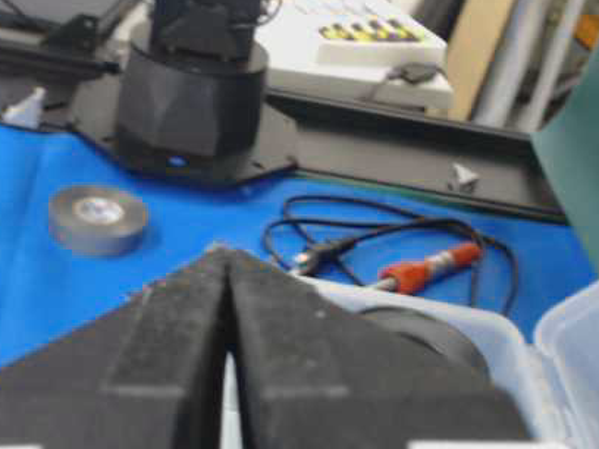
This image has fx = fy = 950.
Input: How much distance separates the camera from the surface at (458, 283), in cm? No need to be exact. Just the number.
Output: 71
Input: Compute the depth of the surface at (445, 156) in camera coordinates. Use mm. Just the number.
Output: 912
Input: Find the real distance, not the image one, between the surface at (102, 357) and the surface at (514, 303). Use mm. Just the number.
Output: 633
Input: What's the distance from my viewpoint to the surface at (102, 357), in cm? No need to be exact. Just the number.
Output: 10
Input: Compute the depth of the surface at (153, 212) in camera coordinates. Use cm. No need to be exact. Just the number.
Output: 71
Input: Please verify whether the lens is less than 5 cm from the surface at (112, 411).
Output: no
